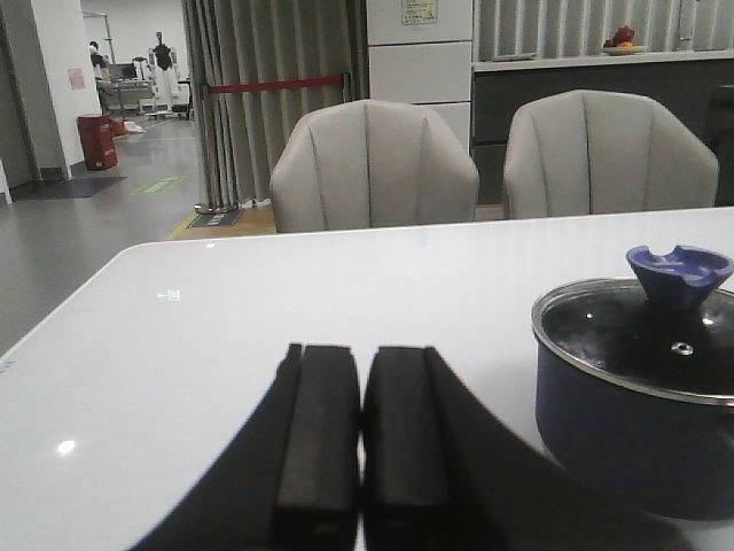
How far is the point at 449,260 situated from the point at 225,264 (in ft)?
1.021

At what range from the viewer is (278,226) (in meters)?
1.293

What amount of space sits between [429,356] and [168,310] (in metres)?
0.601

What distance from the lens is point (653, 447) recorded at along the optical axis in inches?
12.50

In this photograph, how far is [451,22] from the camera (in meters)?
2.881

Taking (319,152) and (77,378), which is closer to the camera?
(77,378)

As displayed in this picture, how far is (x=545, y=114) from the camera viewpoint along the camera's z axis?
1.333 meters

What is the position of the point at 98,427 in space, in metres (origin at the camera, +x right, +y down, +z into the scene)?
(-0.211, 0.139, 0.444)

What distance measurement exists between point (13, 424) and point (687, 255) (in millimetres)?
519

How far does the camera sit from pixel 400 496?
0.073 meters

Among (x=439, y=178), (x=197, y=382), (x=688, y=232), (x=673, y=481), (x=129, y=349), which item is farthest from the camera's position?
(x=439, y=178)

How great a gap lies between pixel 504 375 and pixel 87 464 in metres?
0.331

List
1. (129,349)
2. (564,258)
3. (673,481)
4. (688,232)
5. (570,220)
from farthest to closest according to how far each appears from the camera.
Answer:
1. (570,220)
2. (688,232)
3. (564,258)
4. (129,349)
5. (673,481)

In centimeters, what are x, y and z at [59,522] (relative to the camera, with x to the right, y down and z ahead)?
(-19.2, 17.0, 35.2)

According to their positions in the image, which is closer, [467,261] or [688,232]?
[467,261]

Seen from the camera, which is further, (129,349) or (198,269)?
(198,269)

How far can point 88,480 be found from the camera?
0.388 metres

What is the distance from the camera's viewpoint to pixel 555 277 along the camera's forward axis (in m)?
0.692

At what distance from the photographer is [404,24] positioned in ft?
9.545

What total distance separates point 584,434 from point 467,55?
284.1 cm

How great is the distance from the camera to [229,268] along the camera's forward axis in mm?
778

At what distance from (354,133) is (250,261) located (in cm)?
65.4

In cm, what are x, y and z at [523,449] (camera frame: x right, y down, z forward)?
(2.1, 2.6, 7.5)
